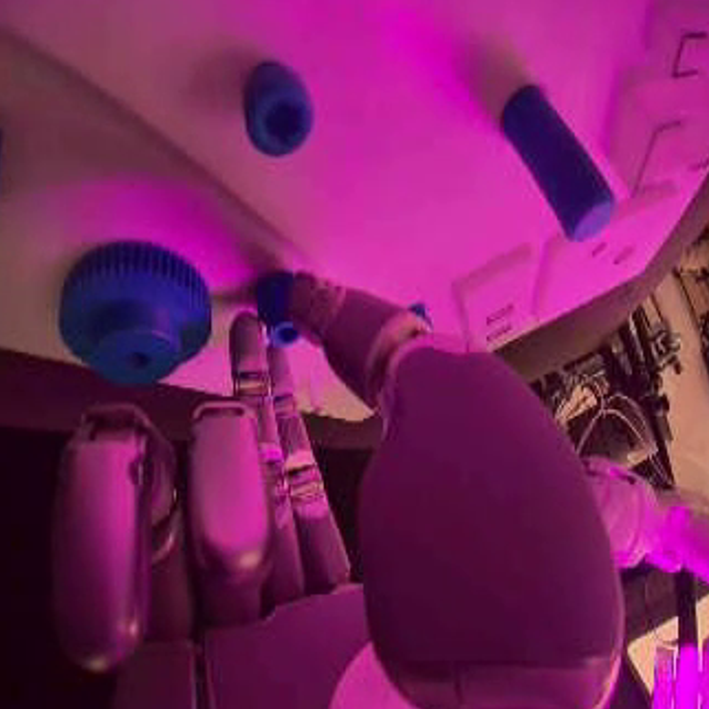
the spot at (199, 331) depth (from camera) ... 11.0 cm.
Euclidean the spot at (397, 170)–the spot at (199, 331) ... 8.8 cm.
distance camera to the spot at (210, 212) ... 8.8 cm.
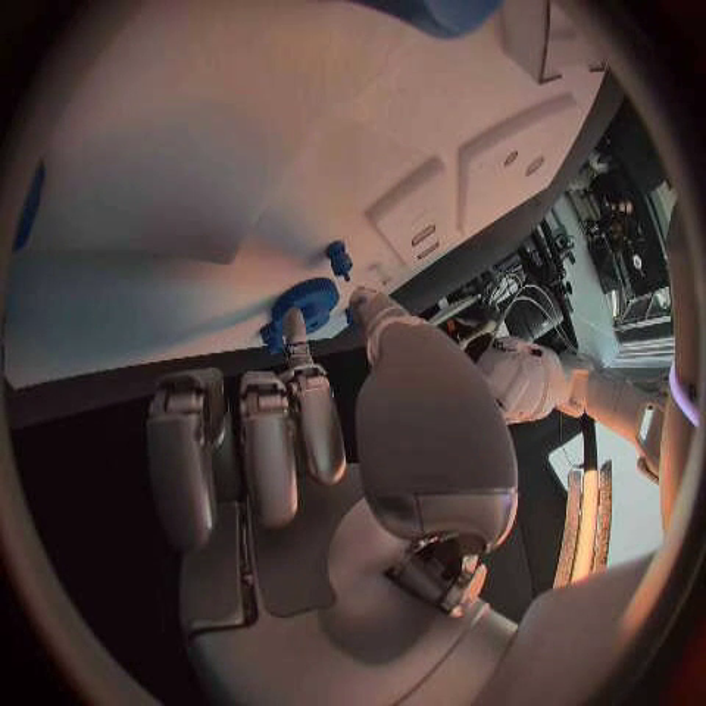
the spot at (247, 212) depth (from camera) ... 6.9 cm.
Euclidean the spot at (341, 312)–the spot at (353, 258) ... 10.1 cm.
distance camera to the spot at (341, 312) ... 24.5 cm.
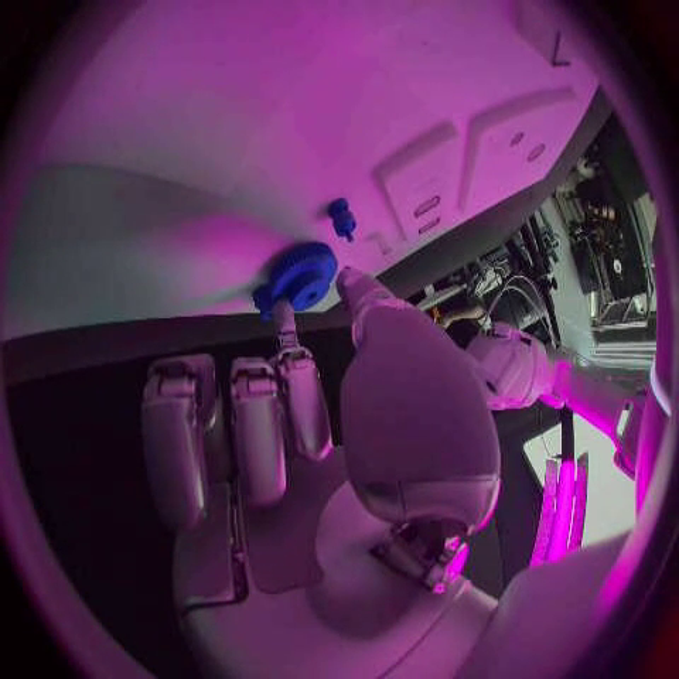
the spot at (324, 200) depth (from camera) ... 9.8 cm.
Euclidean the spot at (327, 248)–the spot at (341, 222) ... 3.5 cm.
distance camera to the spot at (211, 262) ... 9.9 cm.
